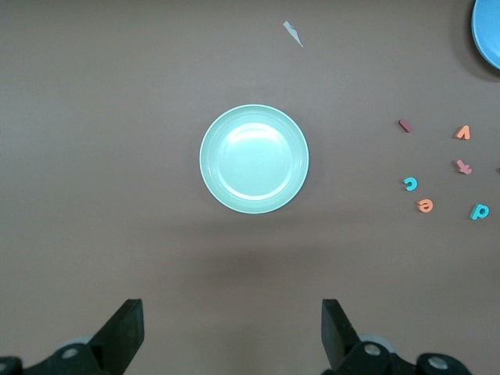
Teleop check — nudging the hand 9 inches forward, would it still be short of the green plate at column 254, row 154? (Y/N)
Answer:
Y.
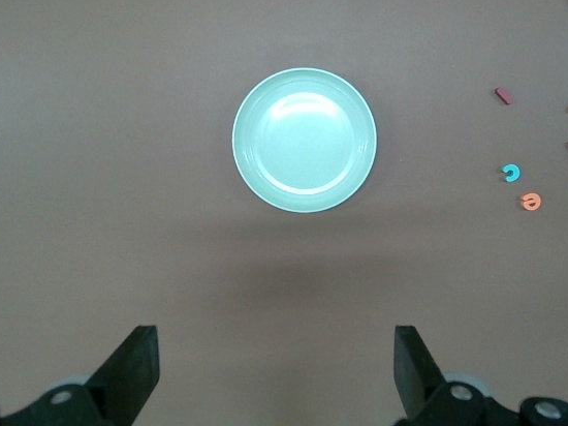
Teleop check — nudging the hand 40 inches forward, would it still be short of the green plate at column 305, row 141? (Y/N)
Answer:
N.
